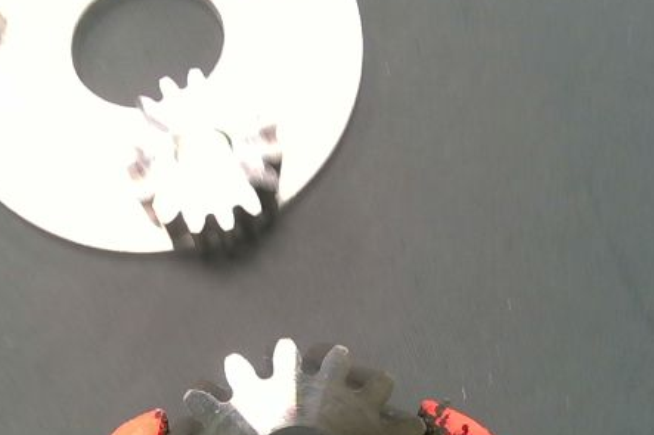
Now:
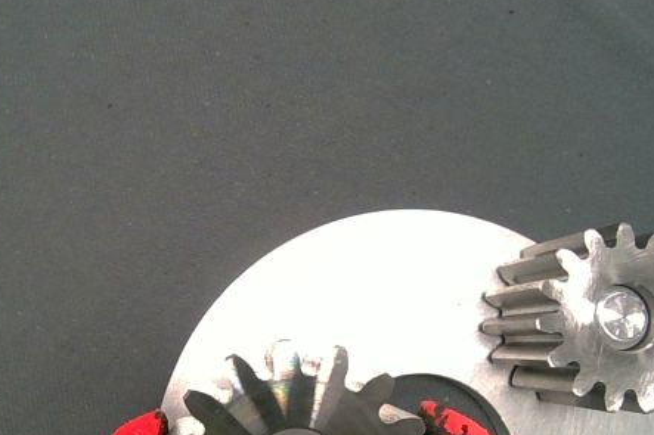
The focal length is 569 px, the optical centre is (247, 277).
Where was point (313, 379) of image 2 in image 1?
moved
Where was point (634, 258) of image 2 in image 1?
out of view
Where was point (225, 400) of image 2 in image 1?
moved
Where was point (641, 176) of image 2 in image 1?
out of view
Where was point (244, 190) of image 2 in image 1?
out of view
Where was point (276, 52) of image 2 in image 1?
out of view
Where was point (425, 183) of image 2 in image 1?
out of view
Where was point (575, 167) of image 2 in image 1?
out of view
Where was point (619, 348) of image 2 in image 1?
out of view
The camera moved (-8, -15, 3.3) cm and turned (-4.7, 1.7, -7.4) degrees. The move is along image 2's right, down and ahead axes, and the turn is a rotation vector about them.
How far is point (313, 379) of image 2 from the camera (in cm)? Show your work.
Same point in image 1: it moved, so can't triangulate
Estimated depth ≈ 8.5 cm
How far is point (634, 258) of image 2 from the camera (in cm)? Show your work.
Same point in image 1: out of view, so can't triangulate
Estimated depth ≈ 13.1 cm
